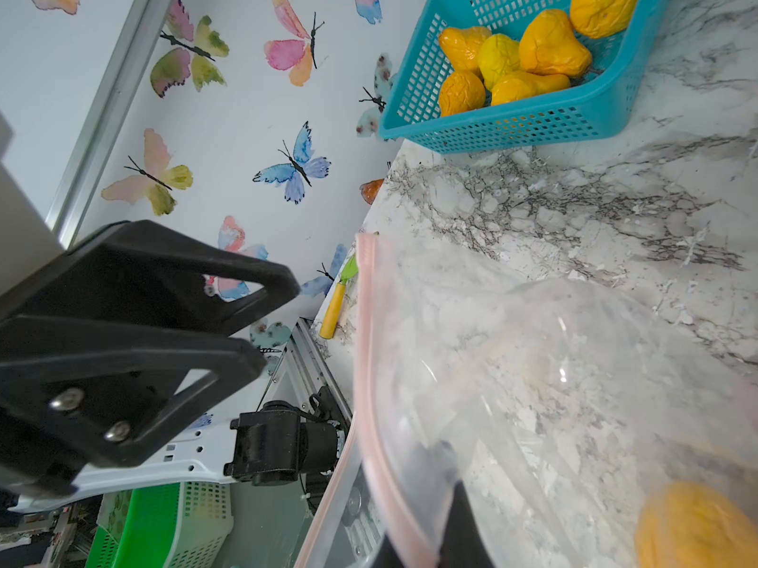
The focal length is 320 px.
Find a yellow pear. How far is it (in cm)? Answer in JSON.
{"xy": [553, 52], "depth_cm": 36.0}
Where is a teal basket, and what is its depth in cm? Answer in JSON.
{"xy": [591, 113], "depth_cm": 28.9}
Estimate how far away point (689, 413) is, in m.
0.233
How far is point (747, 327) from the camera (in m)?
0.225
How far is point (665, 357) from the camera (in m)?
0.252
